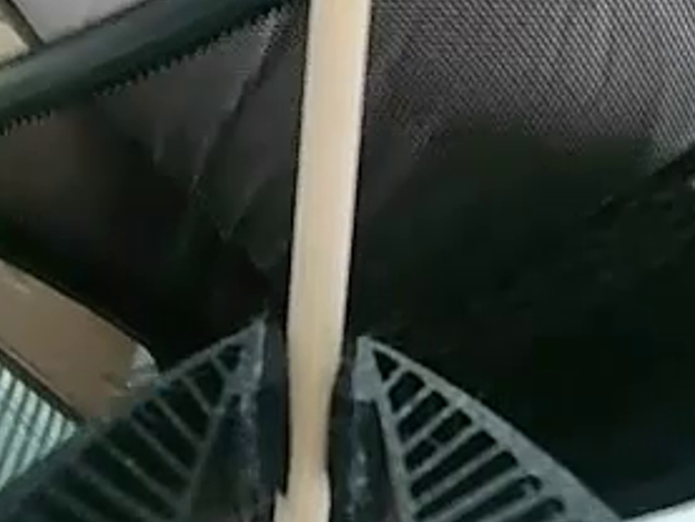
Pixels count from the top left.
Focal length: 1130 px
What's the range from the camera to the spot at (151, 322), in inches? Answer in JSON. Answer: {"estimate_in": 27}
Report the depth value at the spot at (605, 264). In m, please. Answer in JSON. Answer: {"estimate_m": 0.62}
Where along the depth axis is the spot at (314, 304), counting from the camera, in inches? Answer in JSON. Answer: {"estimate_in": 5}
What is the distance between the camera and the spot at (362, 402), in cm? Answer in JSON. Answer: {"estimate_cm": 12}
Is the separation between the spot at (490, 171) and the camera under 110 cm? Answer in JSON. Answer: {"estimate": true}
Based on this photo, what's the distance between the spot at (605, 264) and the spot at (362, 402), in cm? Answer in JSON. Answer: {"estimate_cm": 52}
